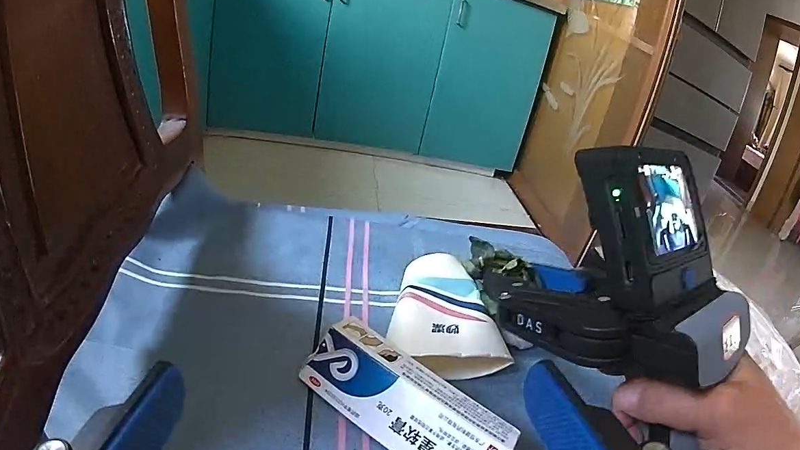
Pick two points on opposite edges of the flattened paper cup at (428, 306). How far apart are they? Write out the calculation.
True span ≈ 9.4 cm
Edge pixels: (407, 265), (465, 379)
Span in pixels = √((465 − 407)² + (379 − 265)²) = 128 px
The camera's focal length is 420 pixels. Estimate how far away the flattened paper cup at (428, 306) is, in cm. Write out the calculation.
Depth = focal length × true span / span in pixels = 420 × 9.4 / 128 = 30.8 cm
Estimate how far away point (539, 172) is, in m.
1.483
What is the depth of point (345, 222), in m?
0.405
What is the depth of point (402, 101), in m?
1.510
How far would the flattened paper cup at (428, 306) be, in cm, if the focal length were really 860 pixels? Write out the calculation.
Depth = focal length × true span / span in pixels = 860 × 9.4 / 128 = 63.2 cm
